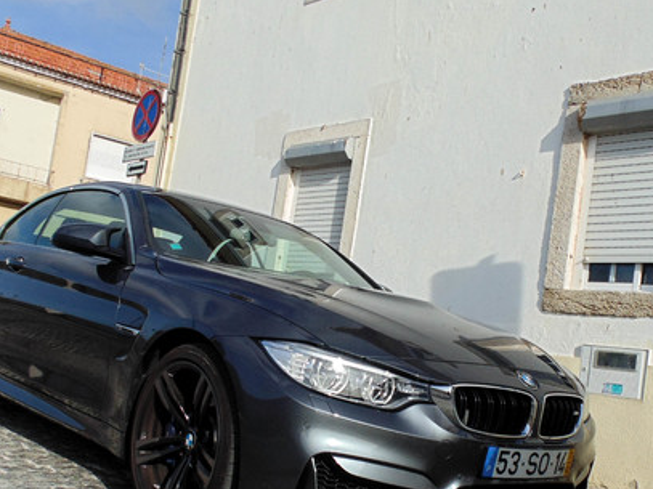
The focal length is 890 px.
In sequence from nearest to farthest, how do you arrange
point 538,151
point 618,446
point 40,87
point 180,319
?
point 180,319, point 618,446, point 538,151, point 40,87

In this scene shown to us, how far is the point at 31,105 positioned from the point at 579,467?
27.9 m

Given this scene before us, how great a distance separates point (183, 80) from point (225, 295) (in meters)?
9.62

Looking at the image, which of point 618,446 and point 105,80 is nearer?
point 618,446

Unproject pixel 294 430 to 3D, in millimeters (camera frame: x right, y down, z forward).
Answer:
(-104, 612, 2960)

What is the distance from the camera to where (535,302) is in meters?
7.25

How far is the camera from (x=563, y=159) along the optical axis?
23.8ft

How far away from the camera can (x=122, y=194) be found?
464 centimetres

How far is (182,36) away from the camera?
12.8 meters

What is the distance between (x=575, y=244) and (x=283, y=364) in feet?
15.2

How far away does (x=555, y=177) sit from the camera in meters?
7.32

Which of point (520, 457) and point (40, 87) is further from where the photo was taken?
point (40, 87)

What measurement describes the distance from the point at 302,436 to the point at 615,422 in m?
4.09

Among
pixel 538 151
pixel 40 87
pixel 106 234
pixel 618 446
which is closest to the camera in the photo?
pixel 106 234

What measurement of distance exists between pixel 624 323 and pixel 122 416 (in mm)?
4152

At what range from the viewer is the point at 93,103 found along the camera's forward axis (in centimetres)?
2983

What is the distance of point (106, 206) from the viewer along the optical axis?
4759 millimetres

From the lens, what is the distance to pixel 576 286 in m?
7.08

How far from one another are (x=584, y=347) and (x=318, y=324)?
4.09 meters

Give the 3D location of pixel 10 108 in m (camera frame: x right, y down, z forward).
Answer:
(-9.88, -4.28, 28.48)

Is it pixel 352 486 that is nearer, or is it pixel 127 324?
pixel 352 486

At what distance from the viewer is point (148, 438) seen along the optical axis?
3533 millimetres

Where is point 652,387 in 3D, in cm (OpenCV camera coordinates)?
(230, 101, 619)
